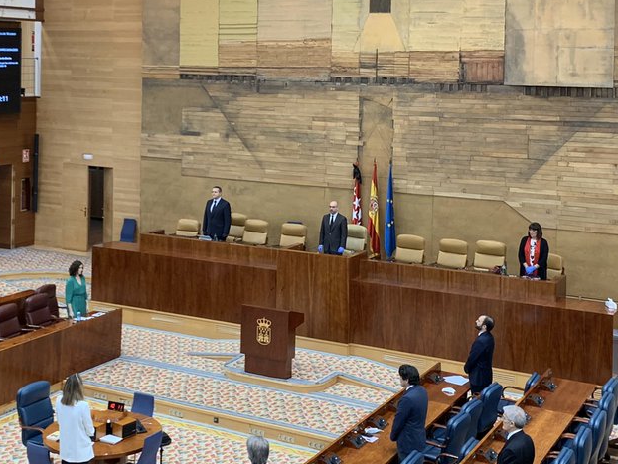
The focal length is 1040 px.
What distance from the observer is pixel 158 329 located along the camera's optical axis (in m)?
15.9

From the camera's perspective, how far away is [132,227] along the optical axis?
19.8 m

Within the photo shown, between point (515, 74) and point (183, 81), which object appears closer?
point (515, 74)

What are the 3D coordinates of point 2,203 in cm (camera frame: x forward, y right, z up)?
(2132, -633, 59)

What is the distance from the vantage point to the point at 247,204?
18.8 metres

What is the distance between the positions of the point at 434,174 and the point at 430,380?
6305mm

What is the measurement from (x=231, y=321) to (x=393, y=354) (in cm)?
256

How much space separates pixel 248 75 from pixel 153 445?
10472 mm

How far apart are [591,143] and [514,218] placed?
5.39ft

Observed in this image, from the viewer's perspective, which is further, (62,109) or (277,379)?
(62,109)

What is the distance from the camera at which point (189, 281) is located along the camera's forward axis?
52.0ft

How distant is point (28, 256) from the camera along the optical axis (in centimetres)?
2063

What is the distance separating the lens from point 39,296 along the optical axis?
1339 centimetres

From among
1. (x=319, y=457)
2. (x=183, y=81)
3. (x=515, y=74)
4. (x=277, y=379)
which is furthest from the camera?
(x=183, y=81)

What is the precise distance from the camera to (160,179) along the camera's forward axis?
19859mm

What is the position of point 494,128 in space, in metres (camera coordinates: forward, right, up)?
(16.55, 2.90, 1.62)

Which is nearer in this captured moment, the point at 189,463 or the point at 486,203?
the point at 189,463

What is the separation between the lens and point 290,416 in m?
11.9

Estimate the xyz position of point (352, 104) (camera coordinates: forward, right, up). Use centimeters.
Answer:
(1771, 72, 214)

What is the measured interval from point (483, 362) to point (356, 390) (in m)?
2.80

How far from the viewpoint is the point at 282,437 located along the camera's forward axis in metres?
11.4

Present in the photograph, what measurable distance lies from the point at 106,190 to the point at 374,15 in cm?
670

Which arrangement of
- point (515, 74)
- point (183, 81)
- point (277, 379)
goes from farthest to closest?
point (183, 81) > point (515, 74) > point (277, 379)
